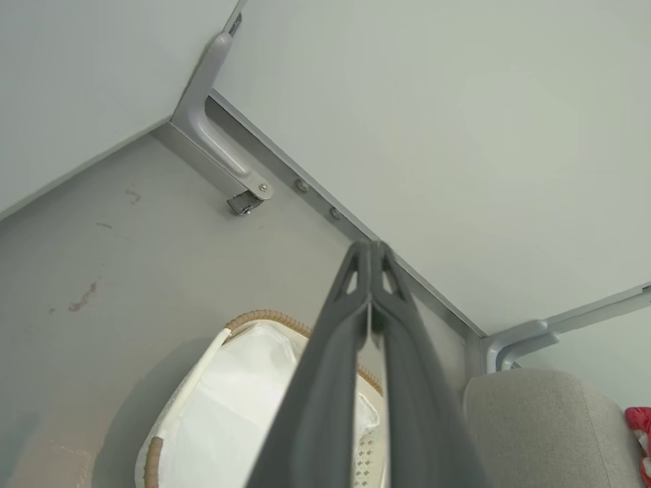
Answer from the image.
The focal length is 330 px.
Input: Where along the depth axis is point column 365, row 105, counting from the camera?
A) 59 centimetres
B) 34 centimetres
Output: A
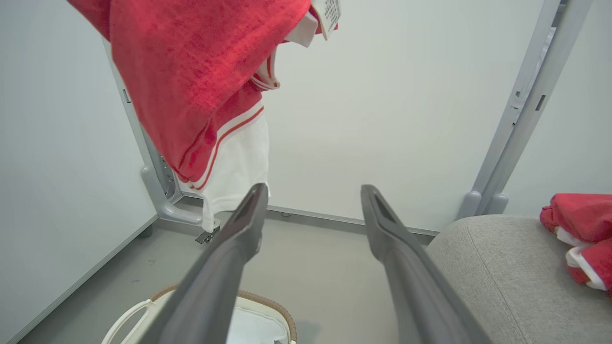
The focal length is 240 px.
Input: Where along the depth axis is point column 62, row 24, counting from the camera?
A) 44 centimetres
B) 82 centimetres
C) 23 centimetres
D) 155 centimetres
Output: A
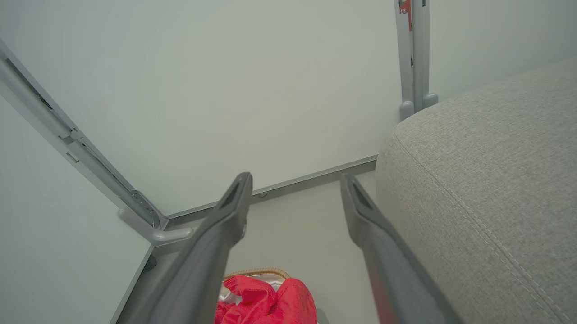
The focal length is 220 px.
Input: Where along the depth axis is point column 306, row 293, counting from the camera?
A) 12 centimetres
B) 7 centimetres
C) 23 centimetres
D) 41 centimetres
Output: D
